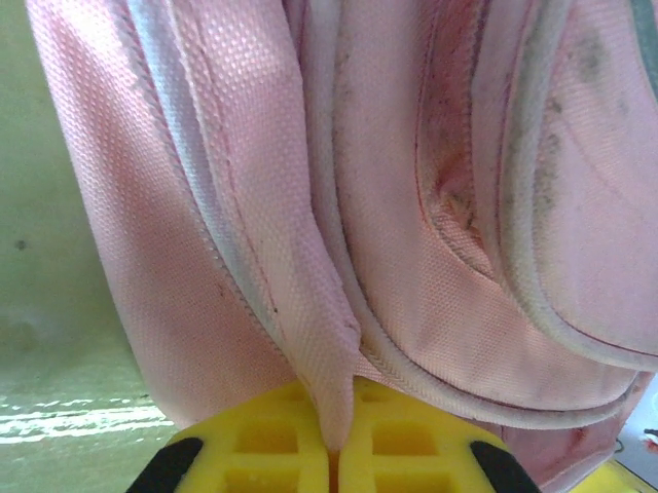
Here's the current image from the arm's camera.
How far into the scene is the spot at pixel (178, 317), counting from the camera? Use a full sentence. Measured from the camera, the spot at pixel (178, 317) is 85 mm away.
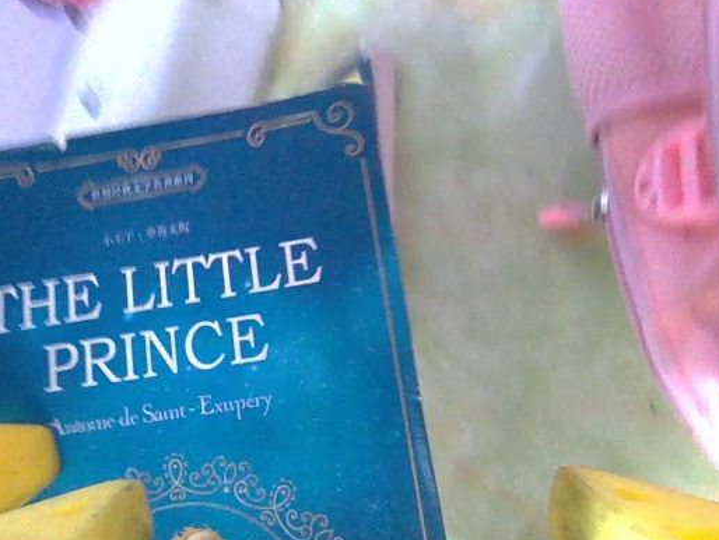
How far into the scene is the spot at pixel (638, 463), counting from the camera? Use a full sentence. Measured from the camera, the spot at pixel (638, 463) is 197 mm away.
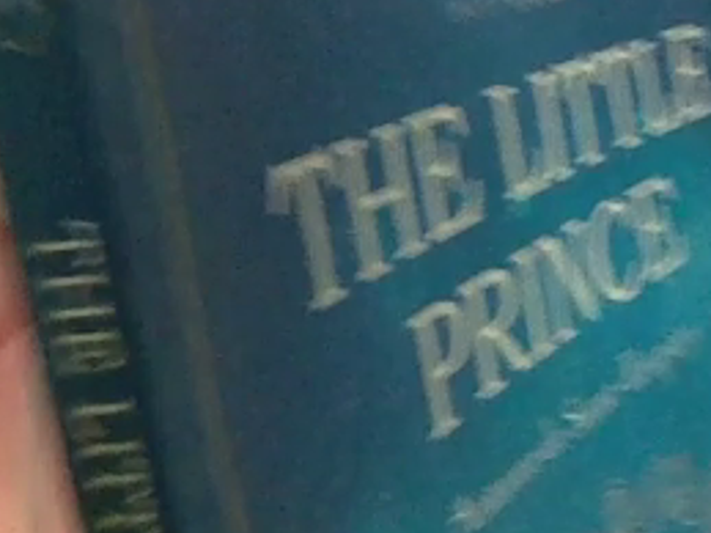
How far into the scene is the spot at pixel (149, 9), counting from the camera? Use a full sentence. Measured from the camera, the spot at pixel (149, 9) is 88 mm away.
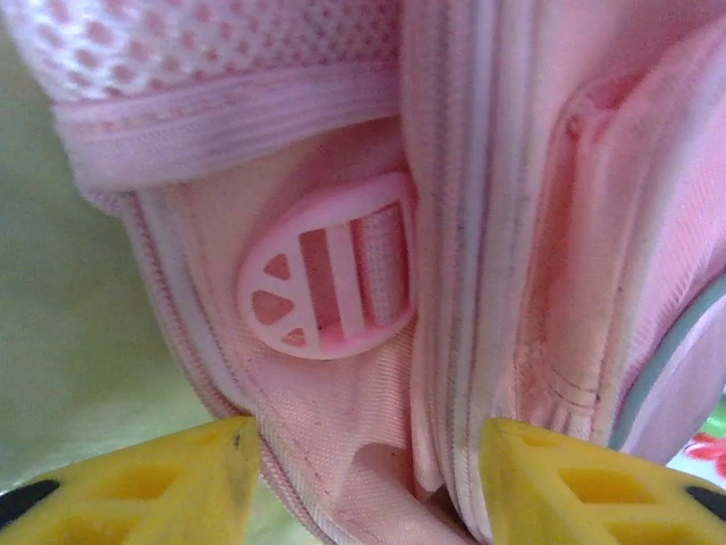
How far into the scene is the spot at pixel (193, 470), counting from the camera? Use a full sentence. Measured from the camera, the spot at pixel (193, 470) is 68 mm away.
